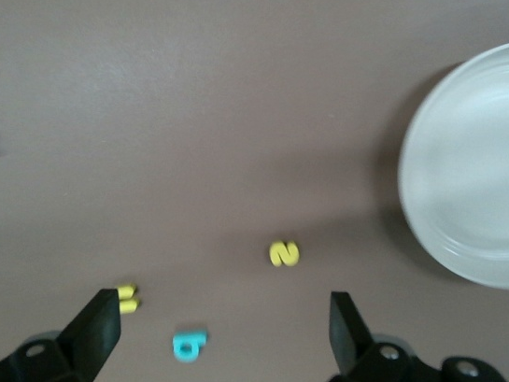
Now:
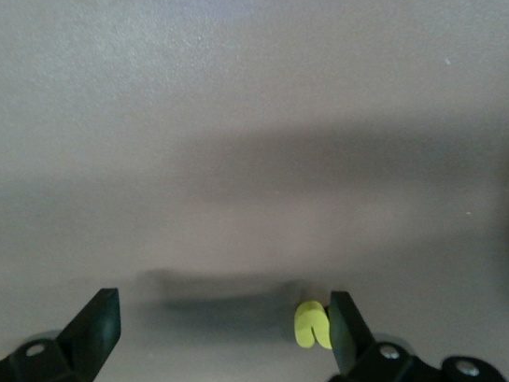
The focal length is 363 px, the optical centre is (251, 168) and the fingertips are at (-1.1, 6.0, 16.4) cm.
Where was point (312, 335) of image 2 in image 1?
[279, 258]
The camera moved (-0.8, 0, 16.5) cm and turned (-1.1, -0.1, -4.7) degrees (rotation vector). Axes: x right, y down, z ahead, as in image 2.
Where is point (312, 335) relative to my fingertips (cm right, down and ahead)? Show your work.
Same point in image 1: (279, 258)
Lens distortion: small
With the camera's turn undone = (279, 258) rotated by (1.1, 0.1, 4.7) degrees = (272, 253)
Shift in y = 253 - 335 = -82 px
Pixels from centre = 253 - 168 = 85 px
Depth = (focal length · move down - pixels from centre · move ahead) / shift = (363 · 0 - 85 · 16.5) / (-82) = (0 - 1402.5) / (-82) = -1402.5 / (-82) = 17.1 cm
Right of the camera = (x - centre x) · depth / focal length = (312 - 251) · 17.1 / 363 = 2.9 cm
Down from the camera = (y - centre y) · depth / focal length = (335 - 168) · 17.1 / 363 = 7.9 cm
Offset = (right, down, depth) - fingertips = (2.9, 7.9, 17.1) - (-1.1, 6.0, 16.4) = (4.0, 1.9, 0.7) cm
Between the fingers? no
